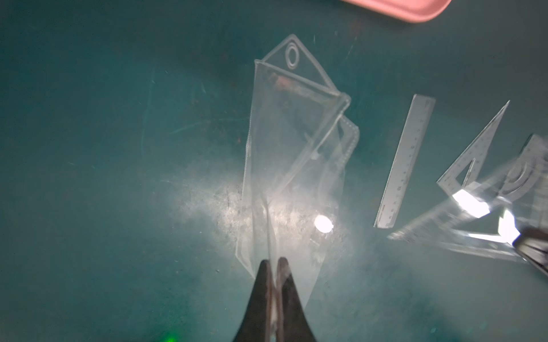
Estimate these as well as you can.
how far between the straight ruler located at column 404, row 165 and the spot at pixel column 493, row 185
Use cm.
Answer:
roughly 14.7 centimeters
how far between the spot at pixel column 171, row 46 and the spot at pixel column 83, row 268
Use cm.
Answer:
roughly 23.7 centimeters
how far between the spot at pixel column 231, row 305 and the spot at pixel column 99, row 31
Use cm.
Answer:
roughly 30.4 centimeters
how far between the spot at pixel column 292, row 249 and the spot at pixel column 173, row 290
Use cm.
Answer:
roughly 15.3 centimeters
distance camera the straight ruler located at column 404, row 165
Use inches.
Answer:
roughly 9.2 inches
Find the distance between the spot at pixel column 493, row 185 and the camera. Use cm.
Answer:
roughly 26.3 centimeters
